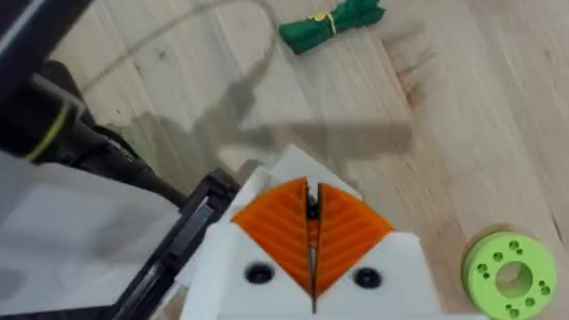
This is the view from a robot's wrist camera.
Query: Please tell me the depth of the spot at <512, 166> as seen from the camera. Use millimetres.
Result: 390 mm
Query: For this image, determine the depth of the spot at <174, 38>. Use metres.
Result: 0.389 m
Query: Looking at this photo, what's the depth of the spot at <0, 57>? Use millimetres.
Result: 97 mm
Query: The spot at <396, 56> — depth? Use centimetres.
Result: 38.6 cm
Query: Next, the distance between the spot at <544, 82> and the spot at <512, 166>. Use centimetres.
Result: 9.0 cm
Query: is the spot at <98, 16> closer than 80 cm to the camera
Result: yes
